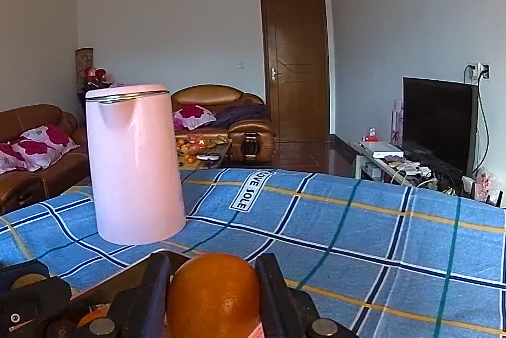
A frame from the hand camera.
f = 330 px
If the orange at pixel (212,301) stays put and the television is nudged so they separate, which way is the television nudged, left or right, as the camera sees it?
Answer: Right
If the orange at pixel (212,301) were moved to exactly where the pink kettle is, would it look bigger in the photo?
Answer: No
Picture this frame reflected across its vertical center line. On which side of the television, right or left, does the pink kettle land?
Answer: Right
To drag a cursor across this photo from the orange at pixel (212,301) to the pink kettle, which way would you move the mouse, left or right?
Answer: Left
